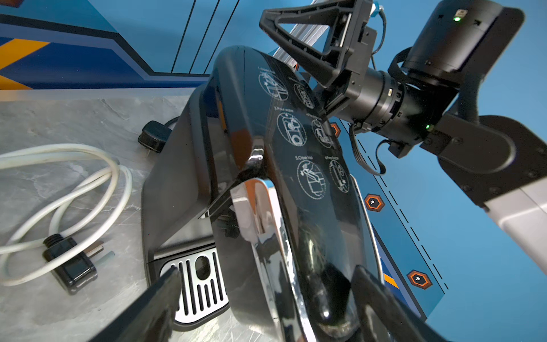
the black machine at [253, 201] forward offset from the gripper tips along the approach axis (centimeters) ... 1.6
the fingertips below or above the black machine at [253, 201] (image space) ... below
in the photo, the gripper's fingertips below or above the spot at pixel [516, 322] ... above
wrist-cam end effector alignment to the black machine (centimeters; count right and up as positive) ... (-0.7, 3.1)
